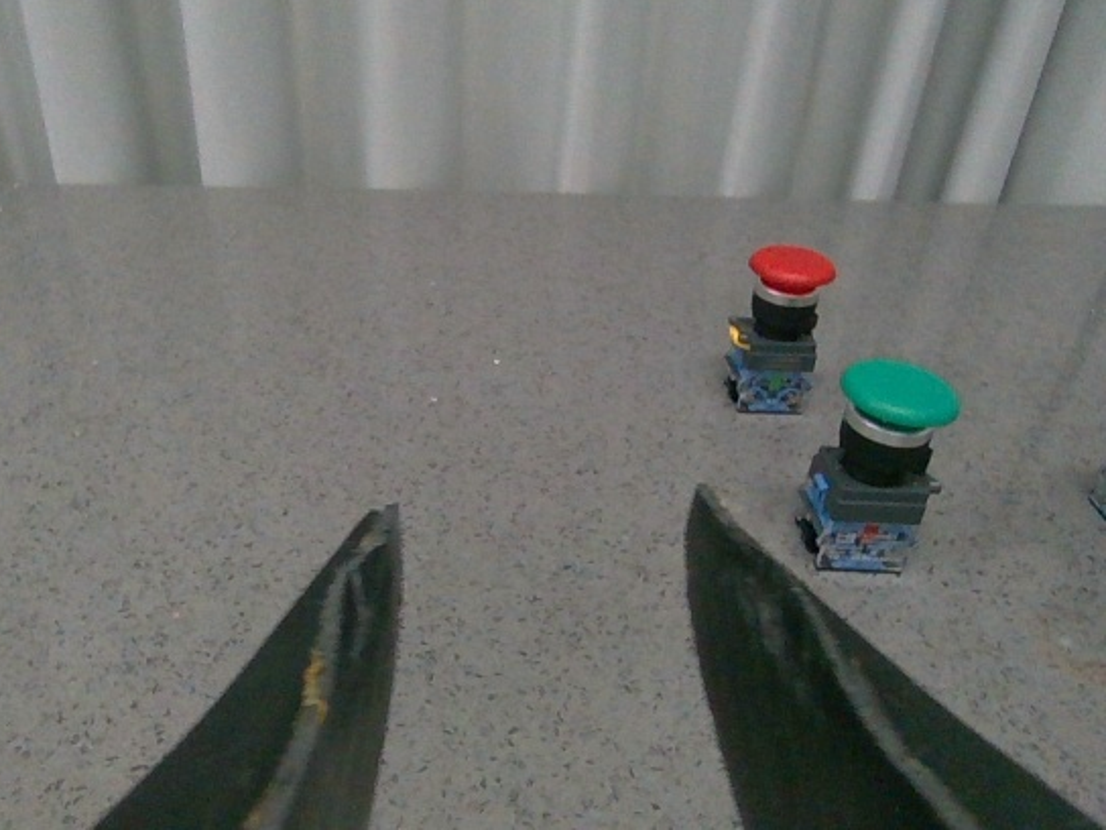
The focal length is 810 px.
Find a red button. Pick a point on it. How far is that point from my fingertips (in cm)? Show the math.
Where the fingertips would meet: pixel (536, 501), depth ≈ 10.2 cm
Red button: pixel (791, 269), depth ≈ 36.1 cm
Forward = object depth − fingertip depth = 36.1 − 10.2 = 25.9 cm
Right of the fingertips ≈ 14.0 cm
Down from the fingertips ≈ -5.6 cm
Straight-line distance = √(forward² + right² + down²) = √(25.9² + 14.0² + (-5.6)²) = 30.0 cm
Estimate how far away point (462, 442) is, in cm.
37.3
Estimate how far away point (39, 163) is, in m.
0.714
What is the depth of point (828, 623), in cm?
7.5
